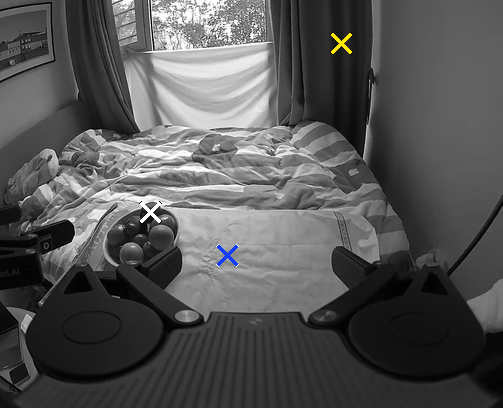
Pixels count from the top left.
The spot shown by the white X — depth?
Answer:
50.9 centimeters
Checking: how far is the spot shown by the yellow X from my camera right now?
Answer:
114.4 centimeters
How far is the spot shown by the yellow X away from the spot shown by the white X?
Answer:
138.8 centimeters
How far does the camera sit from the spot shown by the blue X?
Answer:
47.9 centimeters
